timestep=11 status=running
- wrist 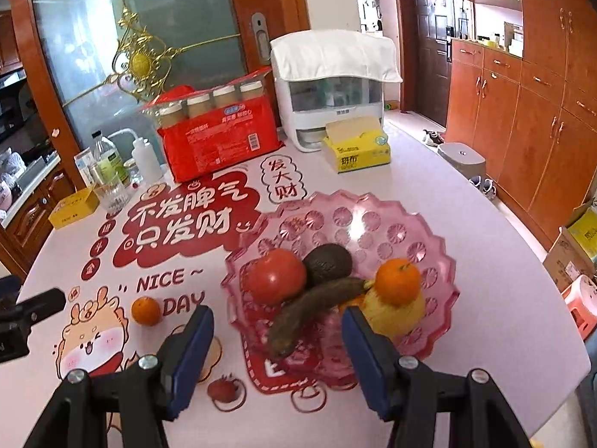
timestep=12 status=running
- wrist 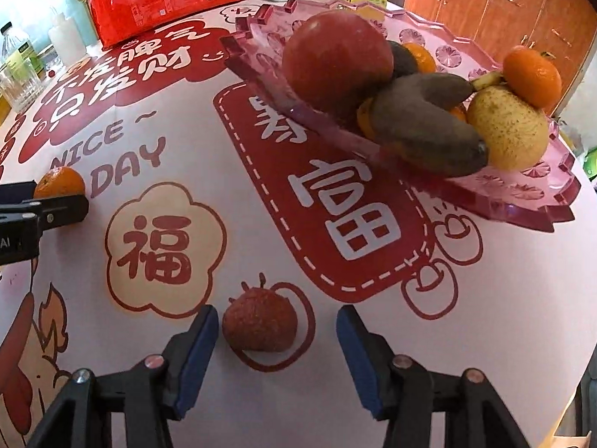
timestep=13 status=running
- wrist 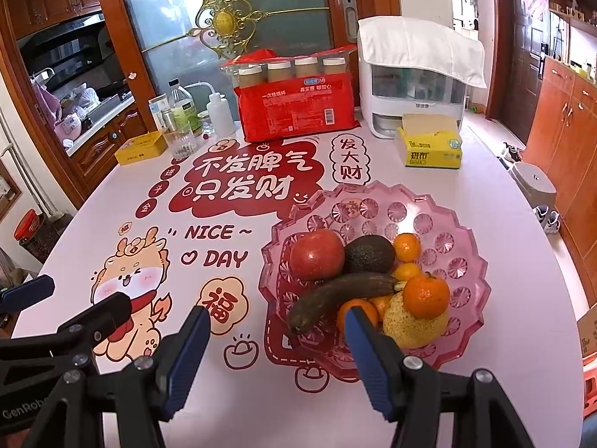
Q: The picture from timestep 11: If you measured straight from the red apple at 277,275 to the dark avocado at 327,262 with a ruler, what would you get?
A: 3 inches
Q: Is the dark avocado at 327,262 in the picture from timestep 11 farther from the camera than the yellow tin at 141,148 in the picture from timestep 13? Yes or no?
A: No
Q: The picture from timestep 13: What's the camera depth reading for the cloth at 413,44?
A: 14 inches
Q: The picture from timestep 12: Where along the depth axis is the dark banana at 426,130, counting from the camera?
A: 3 inches
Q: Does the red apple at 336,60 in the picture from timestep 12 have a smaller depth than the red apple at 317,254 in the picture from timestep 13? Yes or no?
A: Yes
